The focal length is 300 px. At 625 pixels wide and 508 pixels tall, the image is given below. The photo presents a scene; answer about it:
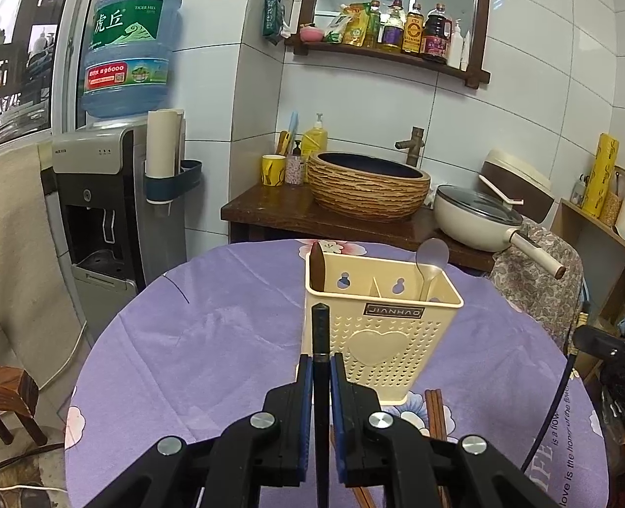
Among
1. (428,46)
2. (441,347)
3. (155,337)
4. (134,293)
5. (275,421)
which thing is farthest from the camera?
(428,46)

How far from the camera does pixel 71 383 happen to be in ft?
2.44

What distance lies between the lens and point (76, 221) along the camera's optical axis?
2.302 feet

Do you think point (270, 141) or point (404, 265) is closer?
point (404, 265)

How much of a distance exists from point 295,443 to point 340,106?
1188 millimetres

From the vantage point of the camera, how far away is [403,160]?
1.12m

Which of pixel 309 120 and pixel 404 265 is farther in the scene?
pixel 309 120

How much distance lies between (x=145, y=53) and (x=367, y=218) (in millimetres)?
763

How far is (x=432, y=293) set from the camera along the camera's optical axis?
29.4 cm

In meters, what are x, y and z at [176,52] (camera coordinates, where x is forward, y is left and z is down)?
(0.699, 0.413, -0.623)

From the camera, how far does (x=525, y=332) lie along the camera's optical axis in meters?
0.43

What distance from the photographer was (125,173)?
603 millimetres

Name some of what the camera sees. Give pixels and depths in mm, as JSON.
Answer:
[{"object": "black chopstick", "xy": [321, 331], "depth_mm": 117}]

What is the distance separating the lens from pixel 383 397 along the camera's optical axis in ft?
1.01

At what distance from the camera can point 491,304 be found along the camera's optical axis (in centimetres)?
49.4

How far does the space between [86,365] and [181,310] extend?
16.7 centimetres

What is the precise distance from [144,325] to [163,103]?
2.284 ft

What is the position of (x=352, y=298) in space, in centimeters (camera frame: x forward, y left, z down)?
(23.4, -3.1, 3.5)
